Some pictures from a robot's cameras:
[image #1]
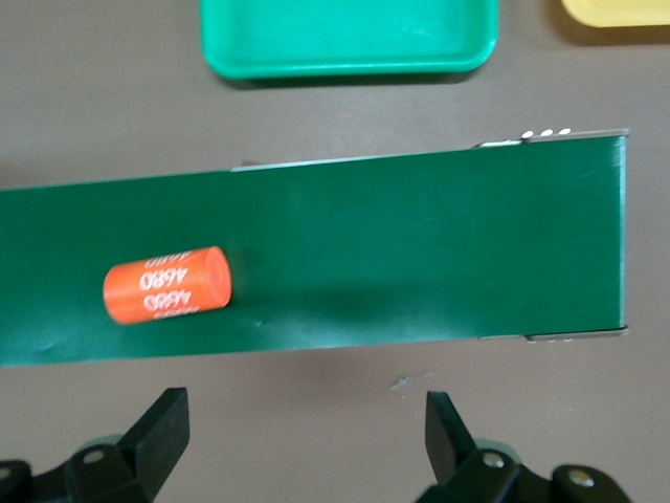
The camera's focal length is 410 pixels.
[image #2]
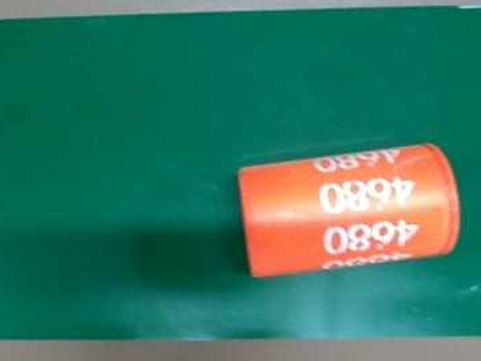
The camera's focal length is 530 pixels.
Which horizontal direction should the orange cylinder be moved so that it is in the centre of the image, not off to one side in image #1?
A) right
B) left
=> A
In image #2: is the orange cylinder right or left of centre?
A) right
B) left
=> A
